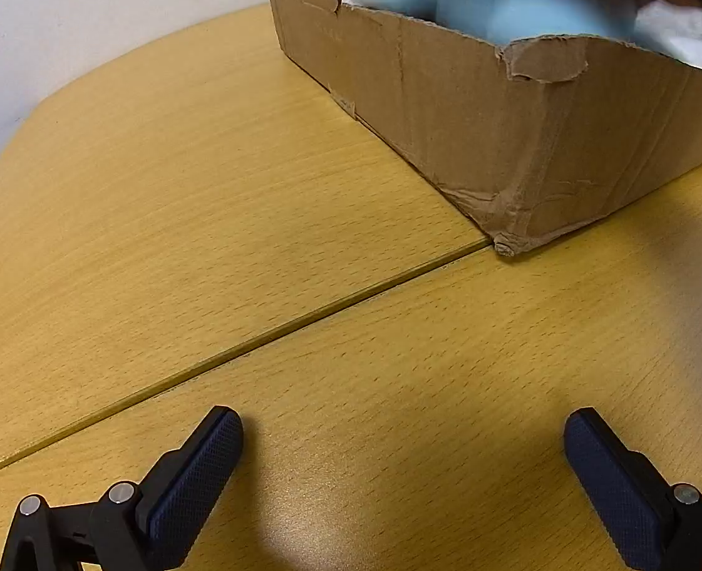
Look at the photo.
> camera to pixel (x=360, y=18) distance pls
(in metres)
0.143 metres.
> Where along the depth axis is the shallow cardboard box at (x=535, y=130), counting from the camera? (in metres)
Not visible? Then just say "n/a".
0.095 metres.
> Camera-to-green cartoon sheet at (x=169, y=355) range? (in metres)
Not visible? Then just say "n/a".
n/a
